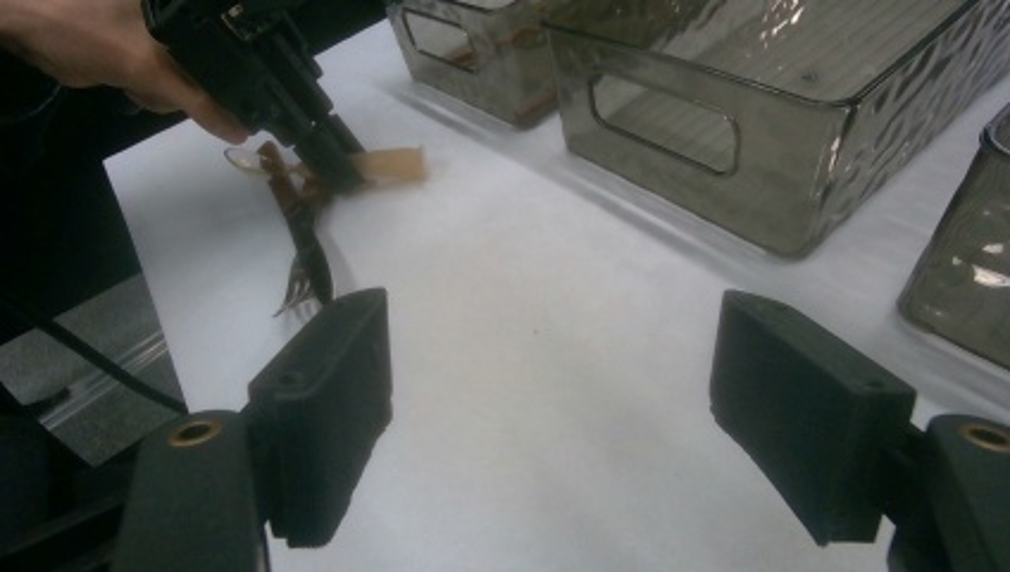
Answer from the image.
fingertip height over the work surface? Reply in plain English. I'd estimate 96 mm.
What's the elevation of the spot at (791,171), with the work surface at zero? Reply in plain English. It's 47 mm up.
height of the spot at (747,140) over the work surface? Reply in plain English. Its height is 54 mm.
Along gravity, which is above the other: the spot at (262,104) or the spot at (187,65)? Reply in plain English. It's the spot at (187,65).
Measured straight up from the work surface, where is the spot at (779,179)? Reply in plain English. Its height is 42 mm.
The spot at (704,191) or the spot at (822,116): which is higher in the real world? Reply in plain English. The spot at (822,116) is higher.
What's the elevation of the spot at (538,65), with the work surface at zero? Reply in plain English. Its height is 36 mm.
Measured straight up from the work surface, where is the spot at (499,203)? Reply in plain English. It's 0 mm up.
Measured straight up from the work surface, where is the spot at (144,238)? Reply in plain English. Its height is 0 mm.
